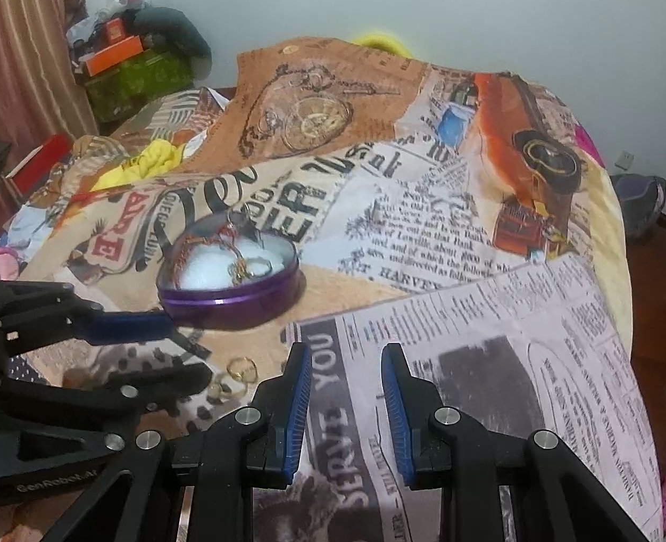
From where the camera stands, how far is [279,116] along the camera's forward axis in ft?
1.793

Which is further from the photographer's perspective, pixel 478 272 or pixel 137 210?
pixel 137 210

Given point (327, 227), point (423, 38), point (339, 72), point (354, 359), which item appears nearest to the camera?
point (354, 359)

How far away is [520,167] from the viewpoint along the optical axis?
0.480 metres

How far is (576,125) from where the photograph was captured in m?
0.502

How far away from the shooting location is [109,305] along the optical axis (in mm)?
231

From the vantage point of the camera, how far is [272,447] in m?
0.071

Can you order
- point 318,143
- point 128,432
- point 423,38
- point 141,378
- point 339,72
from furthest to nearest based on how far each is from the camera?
point 423,38 > point 339,72 > point 318,143 > point 141,378 > point 128,432

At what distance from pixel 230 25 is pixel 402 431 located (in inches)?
69.87

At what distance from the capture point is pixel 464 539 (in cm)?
4.0

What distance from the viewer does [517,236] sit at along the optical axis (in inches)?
10.36

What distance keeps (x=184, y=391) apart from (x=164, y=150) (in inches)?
24.66

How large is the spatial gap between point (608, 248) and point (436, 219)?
36.2cm

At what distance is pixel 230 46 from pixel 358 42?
671mm

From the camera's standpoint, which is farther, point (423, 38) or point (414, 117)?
point (423, 38)

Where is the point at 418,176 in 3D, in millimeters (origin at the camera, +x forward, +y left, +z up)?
(368, -101, 112)

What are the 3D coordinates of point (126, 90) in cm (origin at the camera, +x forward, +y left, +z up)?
(115.1, 97.7, 84.9)

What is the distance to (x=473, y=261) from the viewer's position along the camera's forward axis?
25.2 cm

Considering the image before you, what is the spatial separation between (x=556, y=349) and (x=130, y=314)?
270mm

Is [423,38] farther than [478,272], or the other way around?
[423,38]

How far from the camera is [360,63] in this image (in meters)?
0.606

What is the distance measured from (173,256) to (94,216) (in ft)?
0.703

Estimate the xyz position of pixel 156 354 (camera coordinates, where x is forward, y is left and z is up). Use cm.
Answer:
(19.6, 12.1, -5.6)
